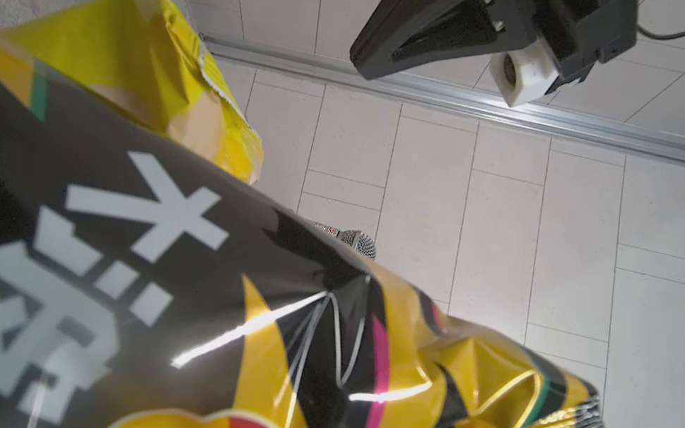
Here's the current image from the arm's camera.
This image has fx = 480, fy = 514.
the spot at pixel (683, 157) distance to camera:
866 mm
the spot at pixel (529, 332) distance to camera:
770 mm
the spot at pixel (633, 8) distance to camera:
206 mm
the spot at pixel (536, 284) distance to camera:
790 mm
the spot at pixel (332, 395) distance to camera:
71 mm
the spot at pixel (336, 182) distance to camera:
777 mm
